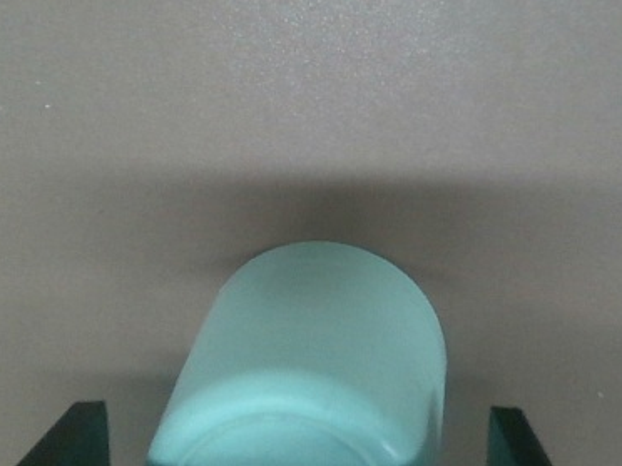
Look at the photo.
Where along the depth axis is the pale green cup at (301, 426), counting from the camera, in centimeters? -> 11.8 cm or so.
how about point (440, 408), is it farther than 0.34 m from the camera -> No
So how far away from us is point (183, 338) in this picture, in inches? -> About 8.1 in from the camera.
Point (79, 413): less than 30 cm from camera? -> Yes
